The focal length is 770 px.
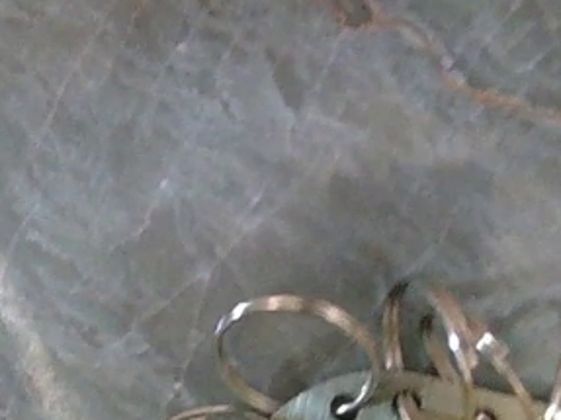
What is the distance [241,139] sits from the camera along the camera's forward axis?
11.2 cm

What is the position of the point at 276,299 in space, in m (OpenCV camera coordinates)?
(-0.001, 0.013, 0.110)

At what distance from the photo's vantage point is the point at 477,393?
0.11m

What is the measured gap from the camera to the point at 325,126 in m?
0.11

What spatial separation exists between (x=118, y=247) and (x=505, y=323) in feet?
0.19

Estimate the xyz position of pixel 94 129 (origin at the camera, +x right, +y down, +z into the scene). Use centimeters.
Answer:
(-2.8, -1.2, 11.5)

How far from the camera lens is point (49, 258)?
11.5cm

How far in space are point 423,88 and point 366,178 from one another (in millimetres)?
15

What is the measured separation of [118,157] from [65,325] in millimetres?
27

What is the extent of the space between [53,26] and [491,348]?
8.0 centimetres

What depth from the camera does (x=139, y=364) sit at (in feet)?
0.37

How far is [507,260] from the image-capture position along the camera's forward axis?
0.350 ft

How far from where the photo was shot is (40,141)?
0.380 ft

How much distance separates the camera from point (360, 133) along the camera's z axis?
110 millimetres

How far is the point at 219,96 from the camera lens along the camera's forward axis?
0.369 feet

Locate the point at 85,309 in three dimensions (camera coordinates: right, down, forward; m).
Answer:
(-0.030, 0.015, 0.114)
